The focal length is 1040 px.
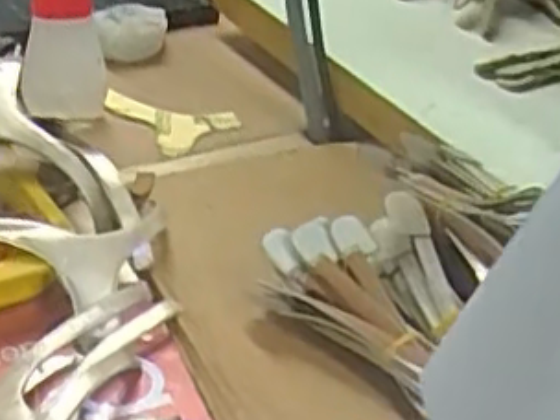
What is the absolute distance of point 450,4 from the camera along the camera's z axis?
3.349ft

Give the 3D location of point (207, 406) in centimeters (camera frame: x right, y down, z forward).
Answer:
(-4.2, 11.3, 60.0)

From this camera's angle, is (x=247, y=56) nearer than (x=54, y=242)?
No

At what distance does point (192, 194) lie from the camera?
769 millimetres

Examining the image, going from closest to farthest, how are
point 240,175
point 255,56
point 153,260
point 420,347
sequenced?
point 420,347
point 153,260
point 240,175
point 255,56

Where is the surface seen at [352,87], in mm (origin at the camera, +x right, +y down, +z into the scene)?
(61, -103, 878)

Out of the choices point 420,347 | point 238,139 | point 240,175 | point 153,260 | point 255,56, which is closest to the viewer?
point 420,347

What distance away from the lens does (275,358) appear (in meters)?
0.655

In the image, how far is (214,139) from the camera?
894mm

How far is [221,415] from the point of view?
0.594m

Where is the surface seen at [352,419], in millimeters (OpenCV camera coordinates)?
(43, 123, 611)

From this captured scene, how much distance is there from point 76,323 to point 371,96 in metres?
0.358

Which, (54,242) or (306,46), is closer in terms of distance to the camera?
(54,242)

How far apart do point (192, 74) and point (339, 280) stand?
0.408 meters

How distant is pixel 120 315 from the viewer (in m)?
0.647

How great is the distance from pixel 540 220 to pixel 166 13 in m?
0.882

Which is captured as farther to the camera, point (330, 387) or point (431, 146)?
point (431, 146)

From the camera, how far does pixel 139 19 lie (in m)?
1.013

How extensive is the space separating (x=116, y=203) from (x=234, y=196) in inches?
3.98

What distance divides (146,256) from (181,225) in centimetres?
4.6

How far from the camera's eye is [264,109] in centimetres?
94.1

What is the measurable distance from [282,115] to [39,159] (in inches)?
10.97

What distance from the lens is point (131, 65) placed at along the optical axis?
97.8cm
